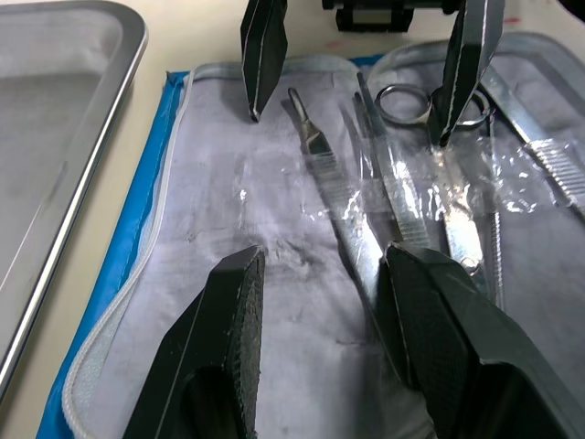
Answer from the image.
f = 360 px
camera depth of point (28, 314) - 89 millimeters
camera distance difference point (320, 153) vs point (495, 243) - 28 millimeters
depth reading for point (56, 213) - 108 millimeters
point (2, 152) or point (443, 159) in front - point (443, 159)
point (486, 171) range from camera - 125 millimeters
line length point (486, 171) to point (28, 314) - 145 millimeters
